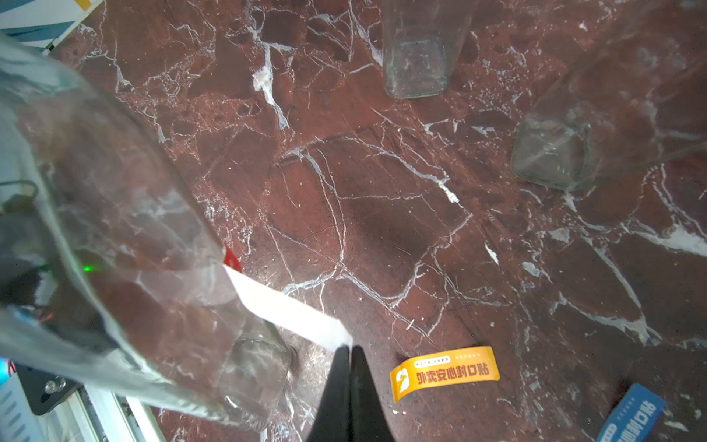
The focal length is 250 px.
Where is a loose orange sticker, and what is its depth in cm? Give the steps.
Location: (443, 373)
Endpoints: (391, 383), (495, 360)
Size in pixels = √((495 - 391)² + (383 - 360)²) = 107 px
Actual size ≈ 7.6 cm
Distance from the camera = focal length × actual size / size in pixels = 250 × 7.6 / 107 = 17.8 cm
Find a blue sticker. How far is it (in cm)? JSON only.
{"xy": [631, 416], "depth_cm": 16.1}
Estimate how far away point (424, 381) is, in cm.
18.4
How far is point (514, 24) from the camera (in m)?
0.211
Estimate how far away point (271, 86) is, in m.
0.240
